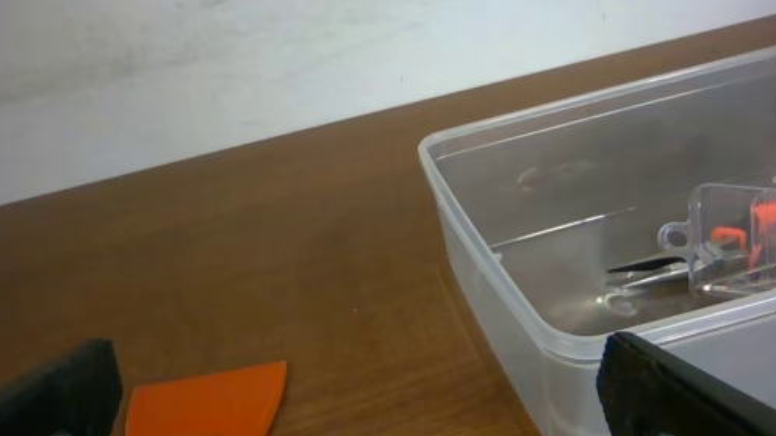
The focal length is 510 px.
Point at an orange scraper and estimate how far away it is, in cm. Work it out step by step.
Position in the image: (221, 407)
Opposite edges: (125, 435), (276, 409)
Apparent size = √((276 − 125)² + (435 − 409)²) = 153 px
True size ≈ 8.4 cm
Distance = focal length × true size / apparent size = 510 × 8.4 / 153 = 28.0 cm
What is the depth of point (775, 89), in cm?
35.1
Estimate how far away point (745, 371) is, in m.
0.21
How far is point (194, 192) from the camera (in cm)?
53.9
